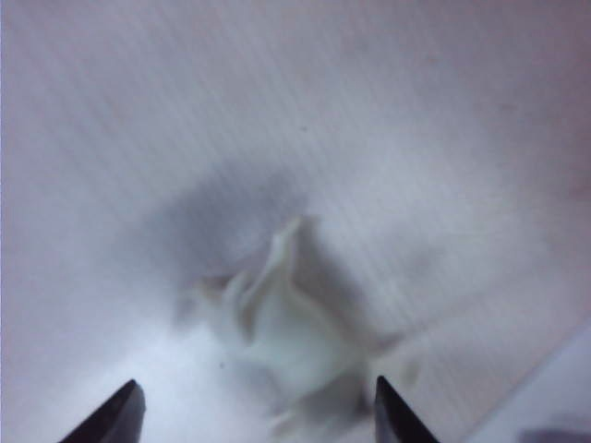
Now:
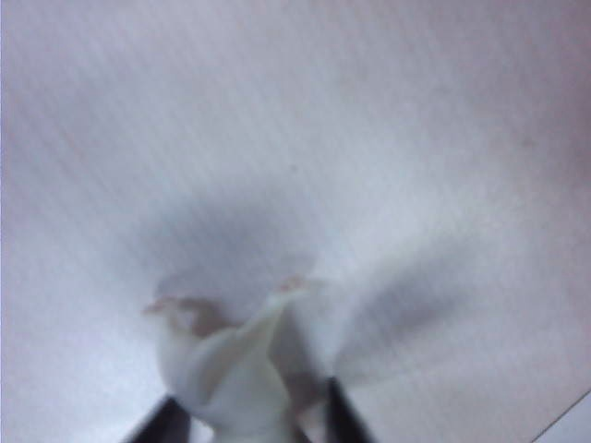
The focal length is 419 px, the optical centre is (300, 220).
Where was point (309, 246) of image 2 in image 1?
[318, 201]
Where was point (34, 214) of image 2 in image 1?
[81, 173]
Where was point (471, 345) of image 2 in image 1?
[463, 292]
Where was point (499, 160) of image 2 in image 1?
[482, 121]
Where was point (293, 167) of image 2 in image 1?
[304, 129]
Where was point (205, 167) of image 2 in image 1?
[228, 130]
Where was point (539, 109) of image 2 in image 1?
[515, 76]
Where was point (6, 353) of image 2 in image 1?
[50, 301]
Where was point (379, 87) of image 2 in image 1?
[378, 58]
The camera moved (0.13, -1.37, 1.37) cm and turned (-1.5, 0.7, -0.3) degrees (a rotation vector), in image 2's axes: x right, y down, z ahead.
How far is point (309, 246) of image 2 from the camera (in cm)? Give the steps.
Match in image 1: (318, 201)
Lens distortion: small
Corrected for the turn = (318, 201) rotated by (1.5, -0.7, 0.3) degrees = (313, 190)
Disparity in y = 190 − 246 = -56 px
Pixels from centre = 190 − 220 = -30 px
Depth = (focal length × move down − pixels from centre × move ahead) ÷ disparity = (419 × (-1.37) − (-30) × 1.37) ÷ (-56) = (-574.03 − (-41.1)) ÷ (-56) = -532.93 ÷ (-56) = 9.5 cm
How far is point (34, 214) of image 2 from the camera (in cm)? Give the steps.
Match in image 1: (81, 173)
Lens distortion: small
Corrected for the turn = (81, 173) rotated by (1.5, -0.7, 0.3) degrees = (74, 160)
Disparity in y = 160 − 214 = -54 px
Pixels from centre = 160 − 220 = -60 px
Depth = (focal length × move down − pixels from centre × move ahead) ÷ disparity = (419 × (-1.37) − (-60) × 1.37) ÷ (-54) = (-574.03 − (-82.2)) ÷ (-54) = -491.83 ÷ (-54) = 9.1 cm
